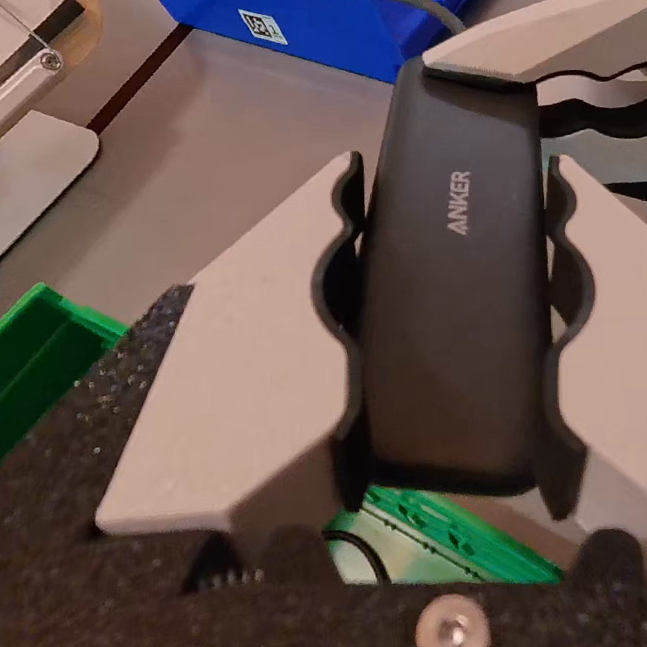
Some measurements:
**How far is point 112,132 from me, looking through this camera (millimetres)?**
547

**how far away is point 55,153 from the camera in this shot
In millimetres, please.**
548

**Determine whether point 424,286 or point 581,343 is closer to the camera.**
point 581,343

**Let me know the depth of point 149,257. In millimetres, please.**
467

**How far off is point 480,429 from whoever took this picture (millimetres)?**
97

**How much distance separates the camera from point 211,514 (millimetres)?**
71

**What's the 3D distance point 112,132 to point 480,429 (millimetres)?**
526

